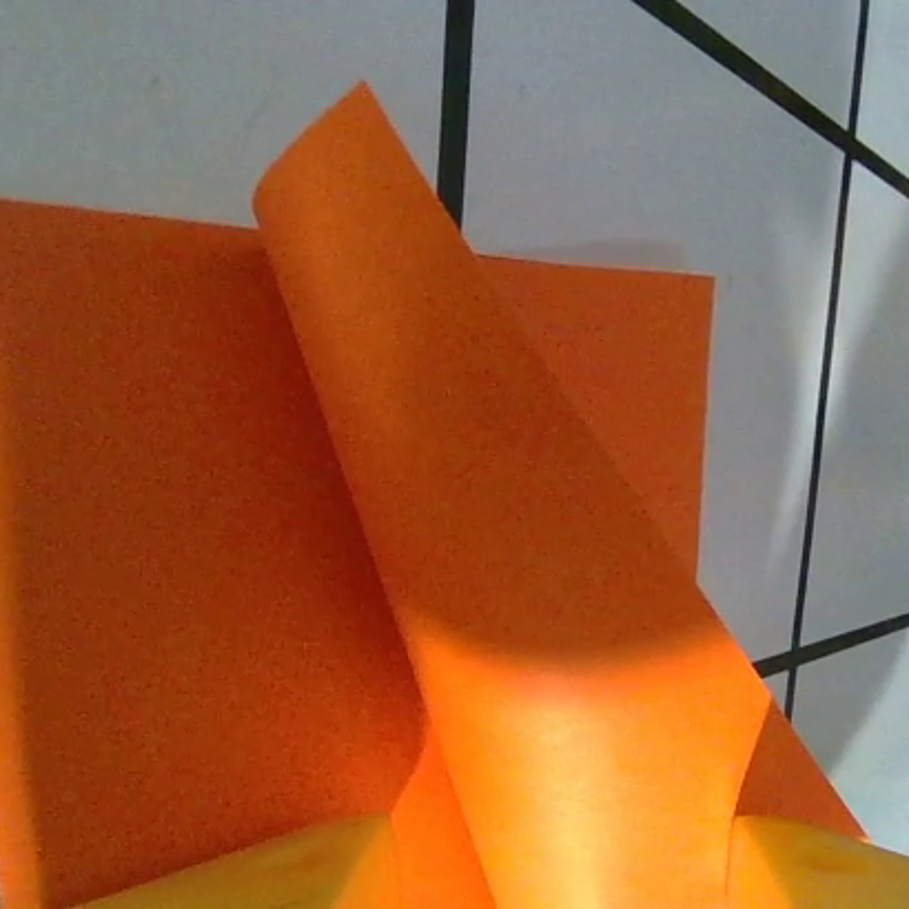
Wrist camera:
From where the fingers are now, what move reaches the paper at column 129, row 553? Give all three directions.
3.7 centimetres to the left / 3.8 centimetres up / 0.4 centimetres back.
